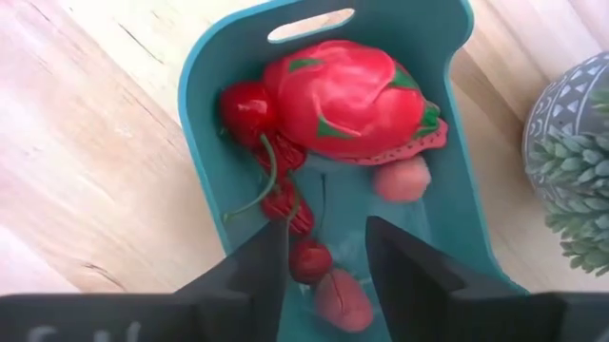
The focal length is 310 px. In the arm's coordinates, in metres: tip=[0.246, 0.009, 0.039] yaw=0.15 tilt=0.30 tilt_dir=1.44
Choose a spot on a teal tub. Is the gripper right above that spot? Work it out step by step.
Teal tub: pixel (420, 28)
Going straight down, the gripper lands at: (314, 202)
Error right in the image: about 0.035 m
Error up in the image: about 0.074 m
Image right, in the arm's axes = (cos(yaw), sin(yaw)) = (cos(0.15), sin(0.15)) = (0.989, 0.149)
Image up, in the arm's axes = (-sin(yaw), cos(yaw)) = (-0.149, 0.989)
Move = error right * image right + error up * image up = 0.035 * (0.989, 0.149) + 0.074 * (-0.149, 0.989) = (0.024, 0.078) m
New position = tip + move = (0.246, 0.009) + (0.024, 0.078) = (0.270, 0.087) m
Distance to move = sqrt(0.024^2 + 0.078^2) = 0.082 m
Lined up (within 0.02 m)? 0.082 >= 0.02, so no
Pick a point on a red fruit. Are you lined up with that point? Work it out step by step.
Red fruit: pixel (309, 253)
Going straight down, the gripper lands at: (314, 202)
Error right in the image: about -0.005 m
Error up in the image: about -0.019 m
Image right, in the arm's axes = (cos(yaw), sin(yaw)) = (cos(0.15), sin(0.15)) = (0.989, 0.149)
Image up, in the arm's axes = (-sin(yaw), cos(yaw)) = (-0.149, 0.989)
Move = error right * image right + error up * image up = -0.005 * (0.989, 0.149) + (-0.019) * (-0.149, 0.989) = (-0.002, -0.020) m
New position = tip + move = (0.246, 0.009) + (-0.002, -0.020) = (0.244, -0.011) m
Distance to move = sqrt((-0.002)^2 + (-0.020)^2) = 0.02010 m
Lined up (within 0.02 m)? 0.02010 >= 0.02, so no
